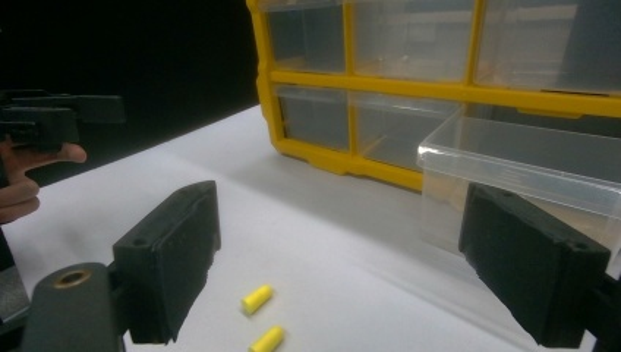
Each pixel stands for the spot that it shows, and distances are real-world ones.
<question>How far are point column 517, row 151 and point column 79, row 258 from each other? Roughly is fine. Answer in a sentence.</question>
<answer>Going straight from point column 517, row 151 to point column 79, row 258 covers 40 cm.</answer>
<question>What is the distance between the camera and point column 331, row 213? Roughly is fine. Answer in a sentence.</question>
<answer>The z-distance from the camera to point column 331, row 213 is 33 cm.</answer>
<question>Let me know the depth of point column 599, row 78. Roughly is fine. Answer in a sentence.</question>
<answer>Along the camera's viewing axis, point column 599, row 78 is 21 cm out.</answer>
